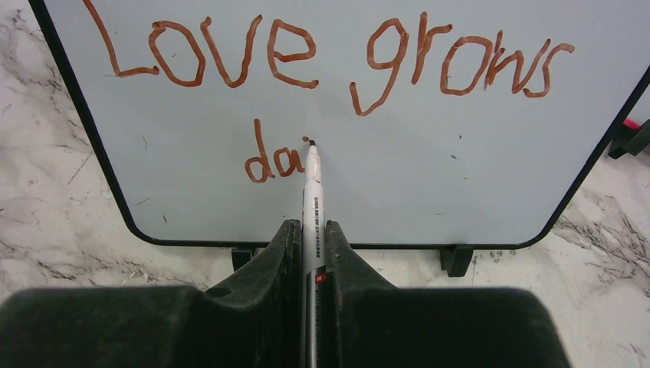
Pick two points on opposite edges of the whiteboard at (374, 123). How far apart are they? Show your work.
Real span: about 29.1 cm
Edges: (84, 123), (612, 123)
Span in pixels = 612 - 84 = 528 px
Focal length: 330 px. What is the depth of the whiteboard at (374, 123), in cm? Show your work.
Distance = focal length * real span / span in pixels = 330 * 29.1 / 528 = 18.2 cm
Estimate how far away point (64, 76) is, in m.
0.16
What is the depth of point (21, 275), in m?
0.24
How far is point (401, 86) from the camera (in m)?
0.17
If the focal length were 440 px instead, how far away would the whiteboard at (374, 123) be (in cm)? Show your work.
Distance = focal length * real span / span in pixels = 440 * 29.1 / 528 = 24.2 cm
